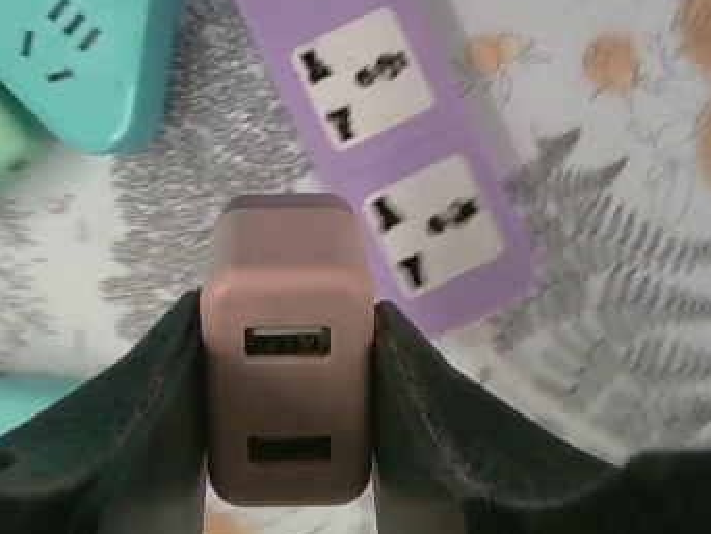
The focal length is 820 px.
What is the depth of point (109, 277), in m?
0.275
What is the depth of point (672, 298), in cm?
28.1
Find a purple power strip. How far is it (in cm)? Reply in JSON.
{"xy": [350, 52], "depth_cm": 24.7}
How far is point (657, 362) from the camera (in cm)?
28.1
